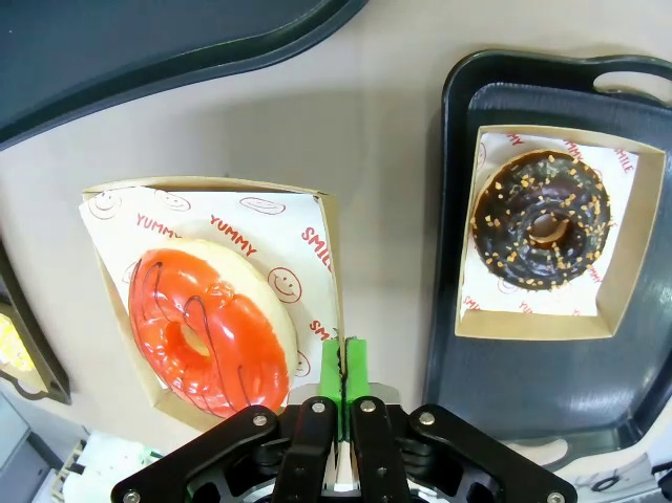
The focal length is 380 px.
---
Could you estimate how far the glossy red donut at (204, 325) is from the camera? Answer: about 5.4 inches
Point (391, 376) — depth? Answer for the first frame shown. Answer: about 13.1 inches
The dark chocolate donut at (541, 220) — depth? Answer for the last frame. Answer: about 8.1 inches
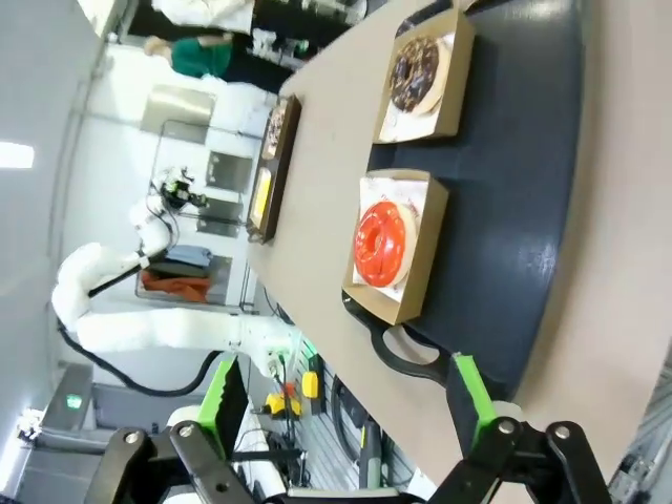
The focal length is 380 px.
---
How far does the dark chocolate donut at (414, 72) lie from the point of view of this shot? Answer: about 14.5 inches
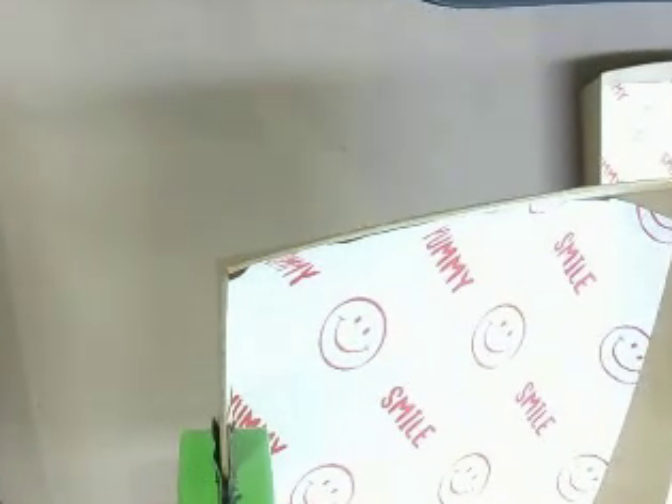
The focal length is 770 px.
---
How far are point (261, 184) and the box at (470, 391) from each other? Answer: about 7.2 inches
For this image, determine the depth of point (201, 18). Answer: about 12.5 inches
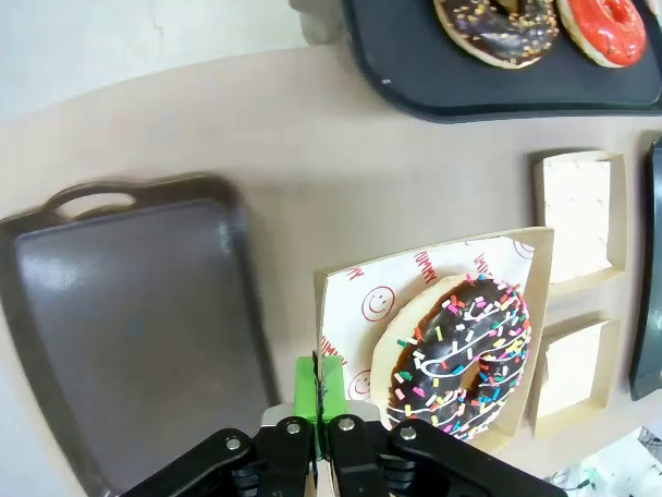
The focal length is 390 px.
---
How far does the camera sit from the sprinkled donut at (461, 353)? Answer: about 6.1 inches
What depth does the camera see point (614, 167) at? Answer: about 15.7 inches
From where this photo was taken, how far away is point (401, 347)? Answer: about 6.0 inches
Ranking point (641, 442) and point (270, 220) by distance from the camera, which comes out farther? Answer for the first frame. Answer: point (641, 442)
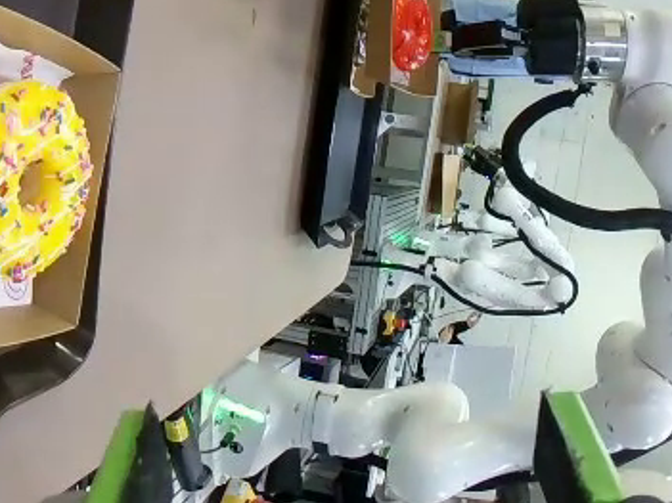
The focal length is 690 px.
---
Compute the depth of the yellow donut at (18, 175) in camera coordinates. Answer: about 11.6 inches
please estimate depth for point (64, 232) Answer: about 13.1 inches
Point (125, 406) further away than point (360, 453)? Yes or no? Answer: no
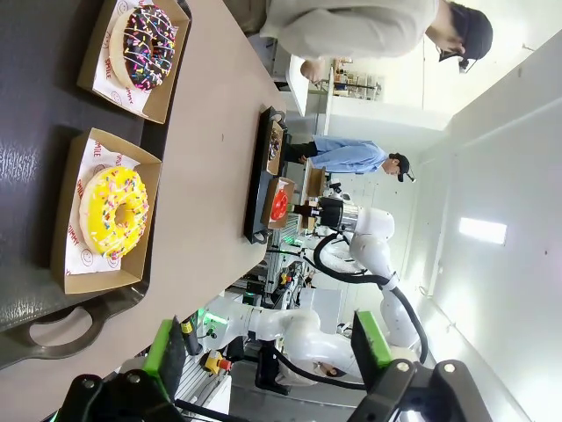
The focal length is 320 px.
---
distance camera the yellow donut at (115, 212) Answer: about 12.0 inches
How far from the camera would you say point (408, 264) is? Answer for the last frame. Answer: about 193.9 inches
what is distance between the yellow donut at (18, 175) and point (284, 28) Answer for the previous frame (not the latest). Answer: about 18.8 inches
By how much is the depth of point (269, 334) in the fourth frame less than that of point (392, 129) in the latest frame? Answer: 158.8 inches
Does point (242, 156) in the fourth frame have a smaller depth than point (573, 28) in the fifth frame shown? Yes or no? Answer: yes
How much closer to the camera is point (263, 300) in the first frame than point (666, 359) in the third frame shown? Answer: 2.5 inches
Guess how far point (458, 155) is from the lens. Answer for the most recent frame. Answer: about 148.0 inches
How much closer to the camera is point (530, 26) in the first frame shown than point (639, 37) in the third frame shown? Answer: 7.8 inches
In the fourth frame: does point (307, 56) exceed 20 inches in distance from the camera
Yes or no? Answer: no
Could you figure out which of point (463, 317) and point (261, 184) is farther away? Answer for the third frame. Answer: point (261, 184)
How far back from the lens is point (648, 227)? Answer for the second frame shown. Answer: about 7.0 inches
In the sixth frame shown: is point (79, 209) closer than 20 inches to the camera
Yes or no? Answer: yes
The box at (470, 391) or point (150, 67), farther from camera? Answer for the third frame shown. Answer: point (150, 67)
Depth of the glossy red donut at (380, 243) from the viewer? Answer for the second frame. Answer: about 15.1 inches
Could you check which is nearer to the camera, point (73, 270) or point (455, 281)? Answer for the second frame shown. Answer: point (455, 281)
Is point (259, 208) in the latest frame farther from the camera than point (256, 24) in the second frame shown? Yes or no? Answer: no
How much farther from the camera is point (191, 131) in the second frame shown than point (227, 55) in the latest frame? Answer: 131.8 inches
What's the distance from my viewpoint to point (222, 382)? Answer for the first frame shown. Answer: about 5.9 inches
